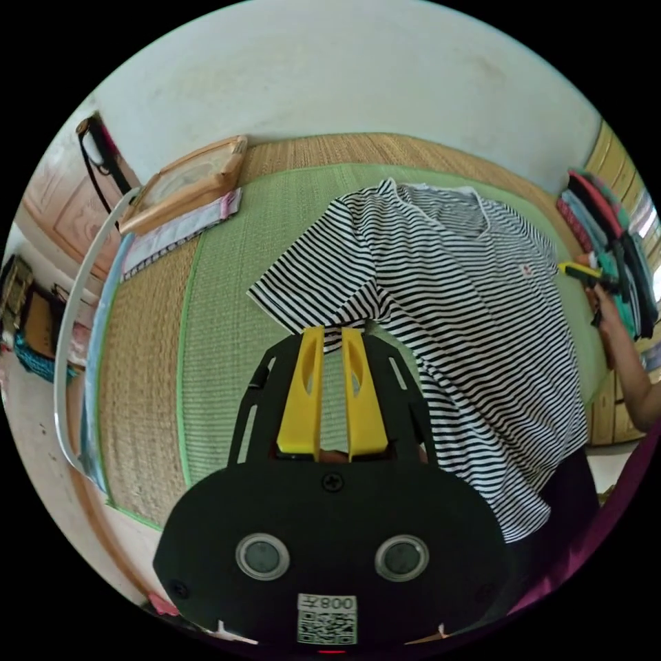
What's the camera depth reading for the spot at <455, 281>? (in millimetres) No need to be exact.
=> approximately 348 millimeters
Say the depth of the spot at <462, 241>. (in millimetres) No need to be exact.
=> approximately 381 millimeters
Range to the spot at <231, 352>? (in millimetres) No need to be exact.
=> approximately 315 millimeters
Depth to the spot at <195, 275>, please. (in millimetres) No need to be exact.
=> approximately 357 millimeters
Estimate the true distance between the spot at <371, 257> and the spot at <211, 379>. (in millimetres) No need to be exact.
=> approximately 371 millimeters
